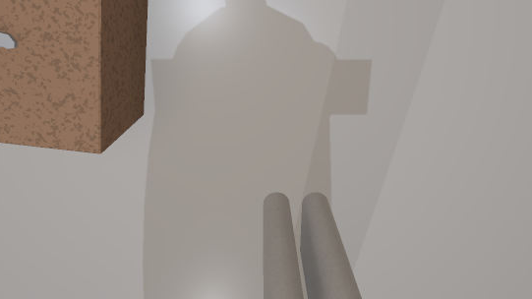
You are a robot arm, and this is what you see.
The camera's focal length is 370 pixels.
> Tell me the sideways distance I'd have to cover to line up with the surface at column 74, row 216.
5.9 in left
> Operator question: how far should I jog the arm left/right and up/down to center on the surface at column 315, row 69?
1.1 in right, 0.7 in up
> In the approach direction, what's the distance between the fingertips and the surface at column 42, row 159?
6.0 in
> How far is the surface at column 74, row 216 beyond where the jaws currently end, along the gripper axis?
5.9 in
